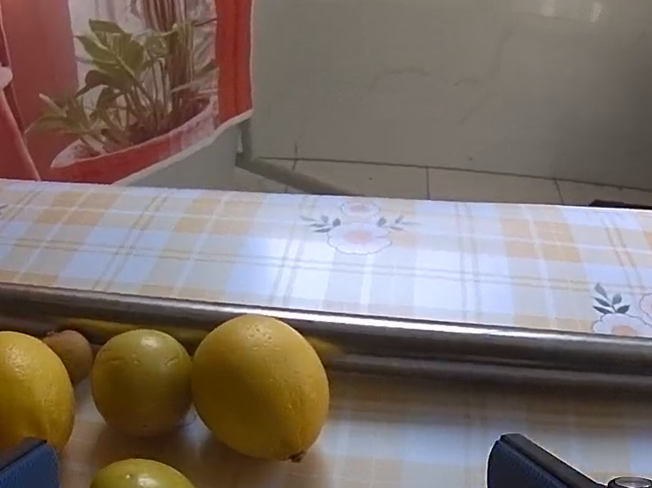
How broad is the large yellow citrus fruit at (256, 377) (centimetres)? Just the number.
5.5

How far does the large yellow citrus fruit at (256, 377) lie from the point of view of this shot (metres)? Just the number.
0.253

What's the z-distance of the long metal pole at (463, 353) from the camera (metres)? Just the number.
0.290

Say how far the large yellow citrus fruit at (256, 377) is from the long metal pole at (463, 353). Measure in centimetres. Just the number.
9.9

